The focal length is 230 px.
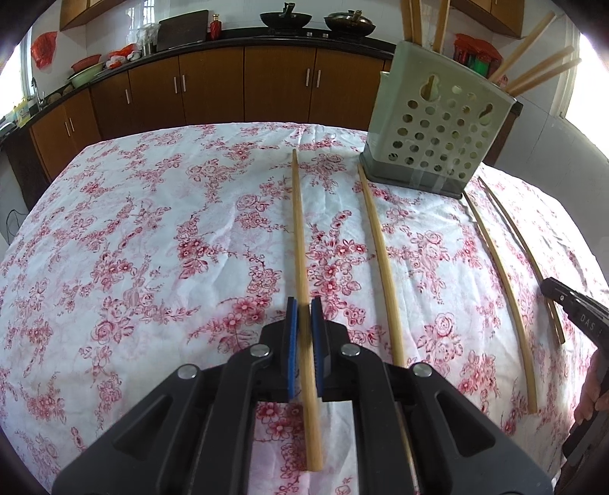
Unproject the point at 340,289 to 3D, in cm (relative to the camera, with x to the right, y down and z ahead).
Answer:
(2.3, 2.5, 14.2)

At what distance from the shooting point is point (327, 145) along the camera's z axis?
26.1cm

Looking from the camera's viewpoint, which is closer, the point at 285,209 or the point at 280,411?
the point at 280,411

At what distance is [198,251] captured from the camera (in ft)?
0.48

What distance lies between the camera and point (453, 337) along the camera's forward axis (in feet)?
0.41

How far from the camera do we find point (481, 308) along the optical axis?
0.453ft

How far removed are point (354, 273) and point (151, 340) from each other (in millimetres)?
133

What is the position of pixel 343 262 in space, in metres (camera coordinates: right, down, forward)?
(0.027, 0.009, 0.154)

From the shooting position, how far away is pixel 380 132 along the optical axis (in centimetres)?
18.7

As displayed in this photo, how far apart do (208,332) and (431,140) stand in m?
0.24

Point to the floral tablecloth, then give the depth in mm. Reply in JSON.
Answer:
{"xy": [133, 248], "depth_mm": 143}

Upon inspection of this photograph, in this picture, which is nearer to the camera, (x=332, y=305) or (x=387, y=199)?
(x=332, y=305)

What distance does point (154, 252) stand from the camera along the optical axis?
0.471ft

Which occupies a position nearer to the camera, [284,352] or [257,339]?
[284,352]

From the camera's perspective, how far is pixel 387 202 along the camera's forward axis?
0.662ft

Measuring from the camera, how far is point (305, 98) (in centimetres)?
111.0

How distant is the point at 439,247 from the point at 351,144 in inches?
6.74

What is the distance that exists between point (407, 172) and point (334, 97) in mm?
1185
